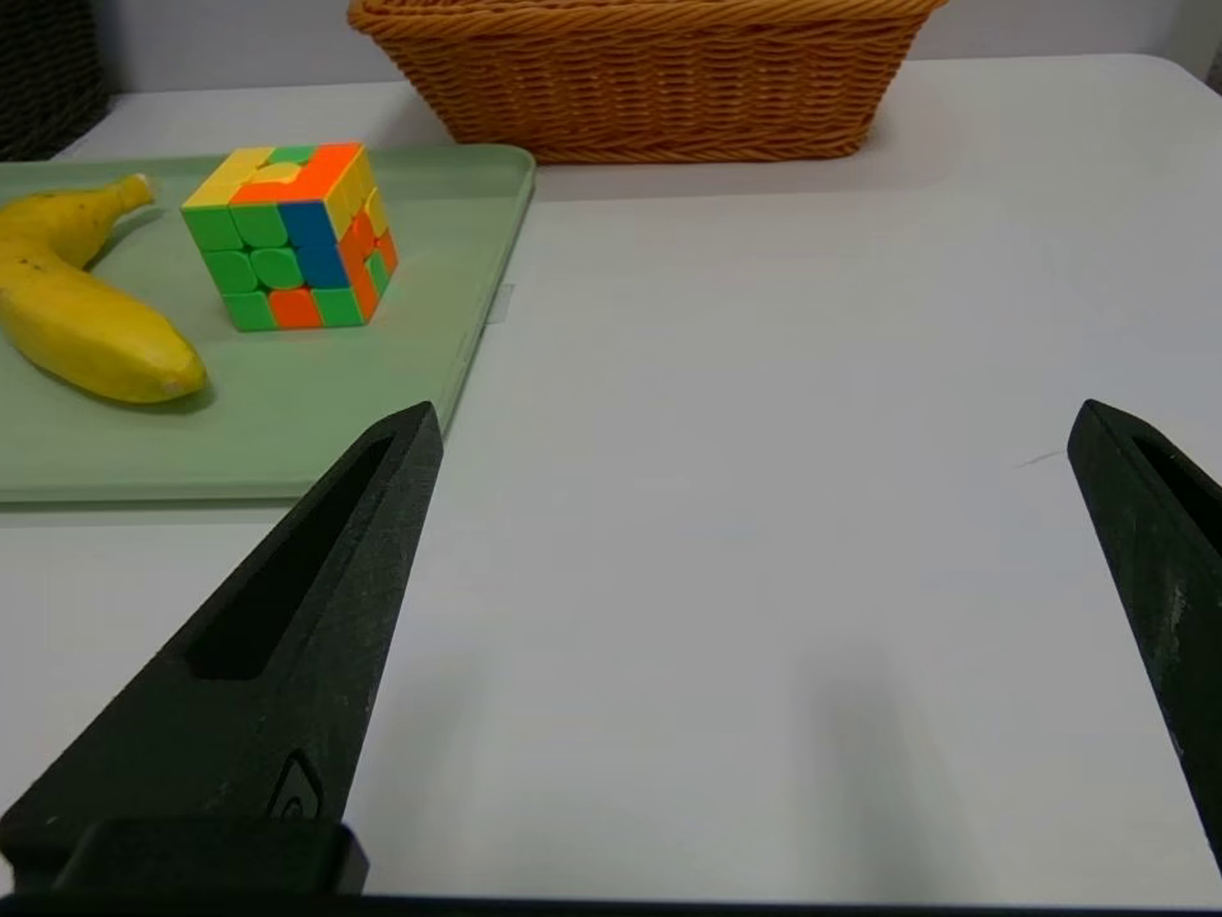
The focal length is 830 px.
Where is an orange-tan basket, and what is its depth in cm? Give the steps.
Location: (592, 80)
Endpoints: (411, 81), (890, 81)
Apparent size = 890 - 411 = 479 px
Real size ~ 24.1 cm
Depth = focal length * real size / apparent size = 830 * 24.1 / 479 = 41.8 cm
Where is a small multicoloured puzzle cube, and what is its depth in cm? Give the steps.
Location: (281, 214)
Endpoints: (197, 242), (390, 231)
Apparent size = sqrt((390 - 197)**2 + (242 - 231)**2) = 193 px
Real size ~ 7.4 cm
Depth = focal length * real size / apparent size = 830 * 7.4 / 193 = 31.8 cm
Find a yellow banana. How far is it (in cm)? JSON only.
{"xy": [78, 326], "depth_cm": 28.8}
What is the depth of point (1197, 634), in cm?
8.5
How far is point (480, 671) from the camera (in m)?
0.214
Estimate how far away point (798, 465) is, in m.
0.268
